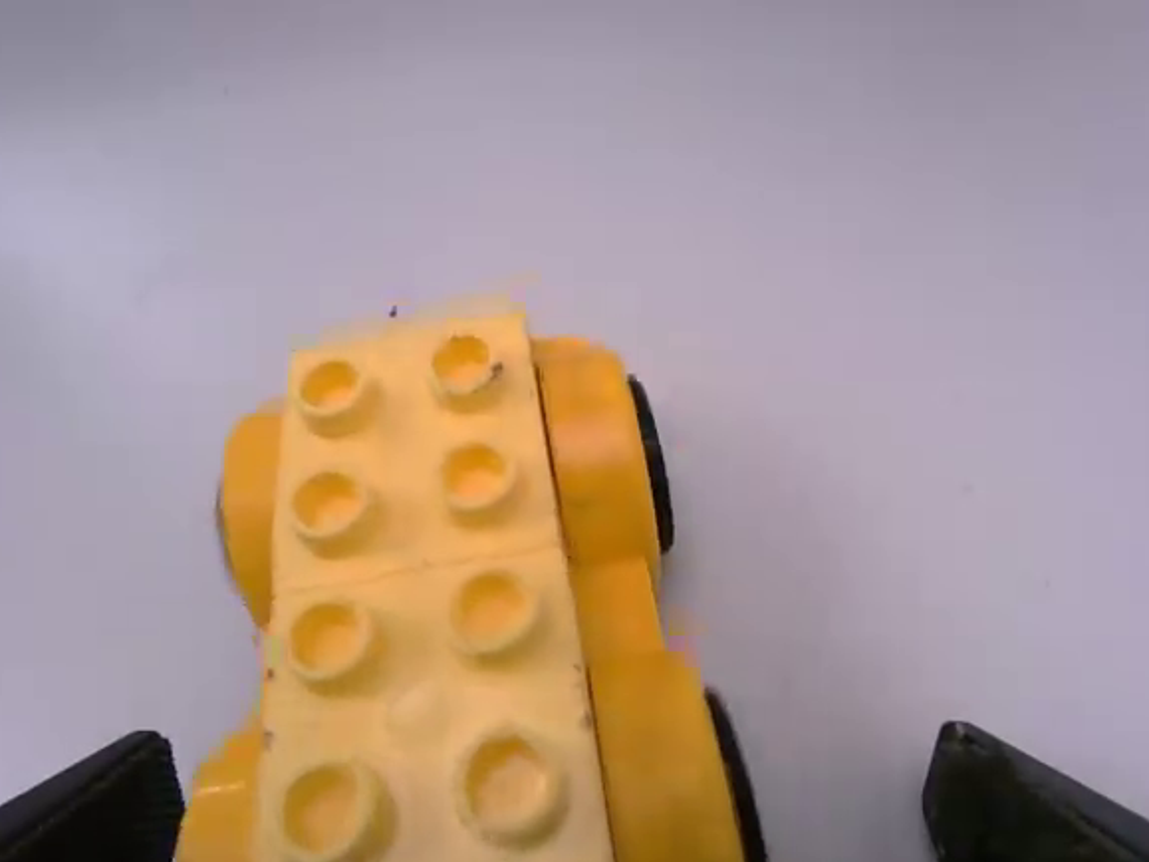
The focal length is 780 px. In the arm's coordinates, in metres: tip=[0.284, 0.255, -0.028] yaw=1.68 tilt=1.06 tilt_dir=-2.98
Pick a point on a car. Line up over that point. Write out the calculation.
Car: at (443, 658)
Going straight down, the gripper lands at: (549, 771)
Offset right in the picture ≈ -0.008 m
Offset up in the picture ≈ 0.004 m
Picture right, in the arm's axes = (cos(yaw), sin(yaw)) = (cos(1.68), sin(1.68)) = (-0.109, 0.994)
Picture up, in the arm's axes = (-sin(yaw), cos(yaw)) = (-0.994, -0.109)
Move = offset right × picture right + offset up × picture up = -0.008 × (-0.109, 0.994) + 0.004 × (-0.994, -0.109) = (-0.003, -0.008) m
Goal = tip + move = (0.284, 0.255) + (-0.003, -0.008) = (0.281, 0.247) m
Length of the move = √((-0.003)² + (-0.008)²) = 0.009 m
Lined up already (within 0.02 m)? 0.009 < 0.02, so yes
